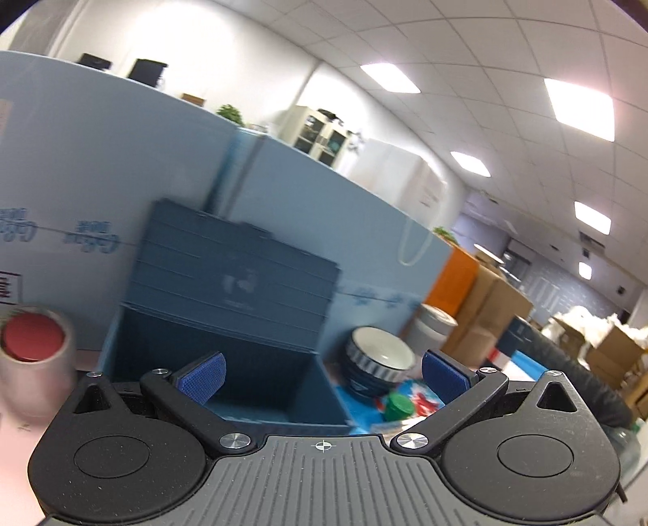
1. distance camera point (252, 103)
1: 4.4 ft
2: 6.9 ft
3: 16.6 ft
4: 10.7 ft
4
2. Find the distance between point (482, 231) and the camera.
1: 9.6 ft
2: 13.6 ft
3: 19.2 ft
3
3. Say the depth of point (107, 403).
1: 0.2 ft
2: 0.4 ft
1
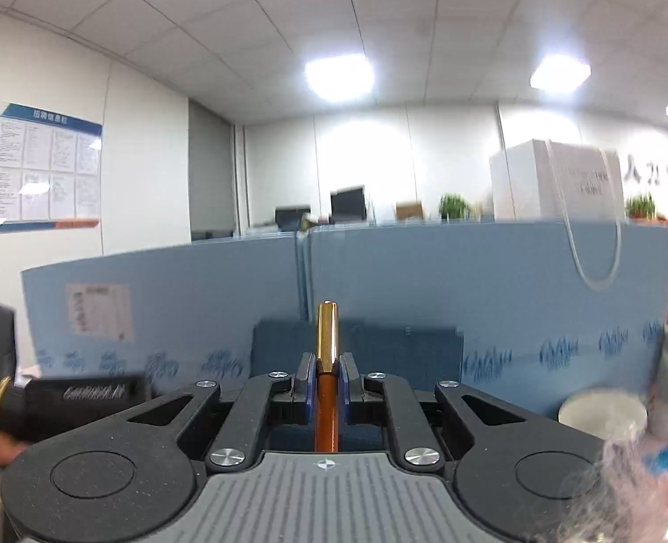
4. distance camera point (223, 329)
1: 0.3 ft
2: 0.7 ft
3: 0.4 ft
4: 1.1 ft
4
5. Find the distance between point (465, 180) and the camera.
1: 27.5 ft
2: 42.1 ft
3: 18.0 ft
4: 11.7 ft
4
6. Say the depth of point (446, 67).
1: 5.3 ft
2: 8.9 ft
2
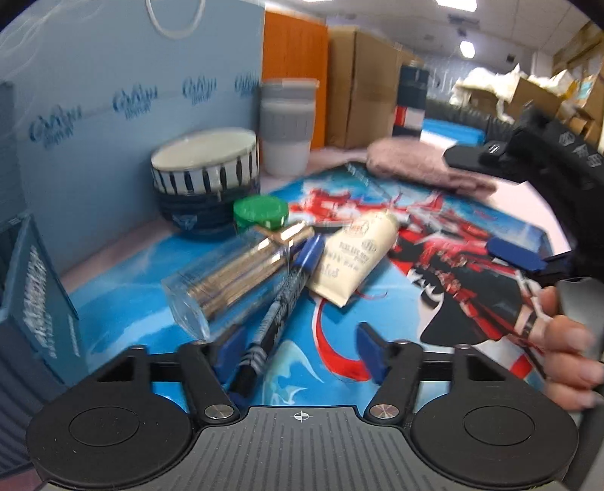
7. distance camera point (387, 301)
1: 0.4 ft
2: 0.7 ft
2
8. Find the distance between point (293, 335) and the camera.
1: 0.3 ft
2: 0.6 ft
3: 1.2 ft
2
9. Say the depth of point (264, 245).
1: 0.6 ft
2: 0.9 ft
1
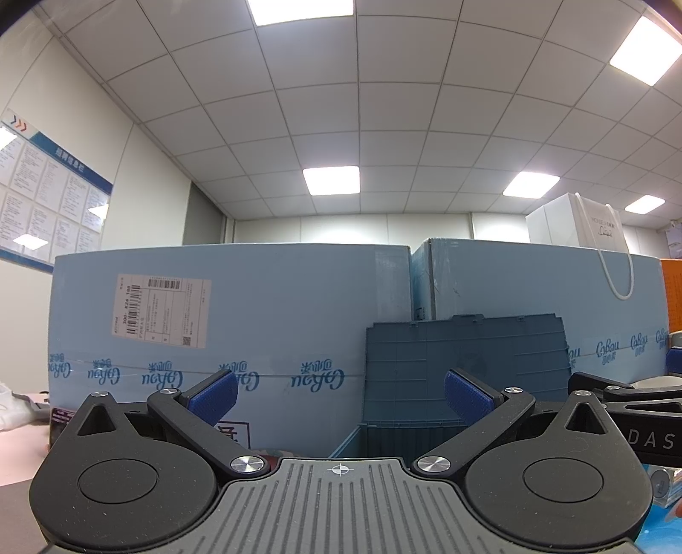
10. distance camera point (590, 170)
1: 8.6 ft
2: 13.2 ft
3: 20.1 ft
1
11. Find the distance between point (421, 303) and the camera.
1: 0.3 ft
2: 1.1 ft
3: 0.6 ft
2
12. Say the depth of point (108, 385).
1: 0.5 ft
2: 1.0 ft
2
